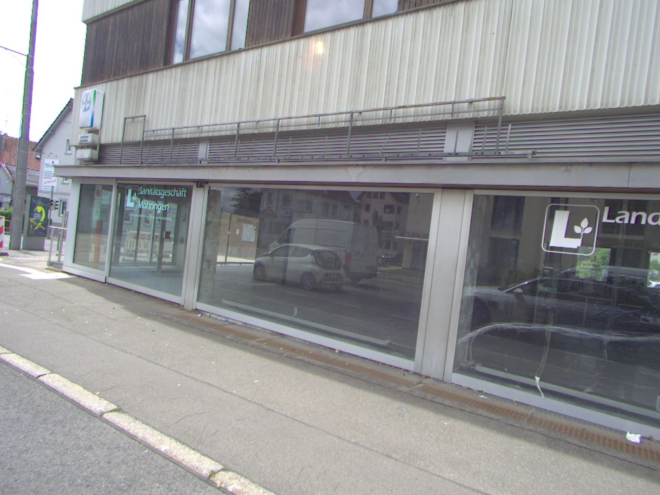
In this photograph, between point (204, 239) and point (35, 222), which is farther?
point (35, 222)

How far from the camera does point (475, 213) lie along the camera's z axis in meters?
4.92

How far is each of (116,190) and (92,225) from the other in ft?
4.22

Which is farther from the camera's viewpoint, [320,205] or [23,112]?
[23,112]

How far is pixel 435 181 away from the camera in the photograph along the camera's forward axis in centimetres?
470

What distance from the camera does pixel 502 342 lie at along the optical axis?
7.06 metres

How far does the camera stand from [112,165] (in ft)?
31.6

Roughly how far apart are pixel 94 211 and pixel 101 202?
1.04 ft

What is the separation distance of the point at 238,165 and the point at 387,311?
4.71 metres

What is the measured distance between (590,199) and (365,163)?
8.54ft

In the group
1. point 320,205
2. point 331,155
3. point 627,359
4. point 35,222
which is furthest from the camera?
point 35,222

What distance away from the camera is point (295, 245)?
63.2 ft

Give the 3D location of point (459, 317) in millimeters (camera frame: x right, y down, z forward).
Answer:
(1556, 811, 4780)

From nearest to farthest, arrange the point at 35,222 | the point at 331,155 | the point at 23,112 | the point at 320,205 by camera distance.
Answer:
the point at 331,155
the point at 320,205
the point at 23,112
the point at 35,222

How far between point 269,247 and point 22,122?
49.4 feet

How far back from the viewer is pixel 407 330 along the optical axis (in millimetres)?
7198

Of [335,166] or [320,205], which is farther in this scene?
[320,205]

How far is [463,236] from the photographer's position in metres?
4.81

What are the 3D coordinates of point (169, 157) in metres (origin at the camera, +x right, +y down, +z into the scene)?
(-3.20, -1.73, 8.44)

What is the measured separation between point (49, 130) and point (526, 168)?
4978 centimetres

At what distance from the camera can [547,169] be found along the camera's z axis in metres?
4.02

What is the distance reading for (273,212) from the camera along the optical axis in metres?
12.8

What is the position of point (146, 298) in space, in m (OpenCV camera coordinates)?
(-3.71, 1.00, 8.47)
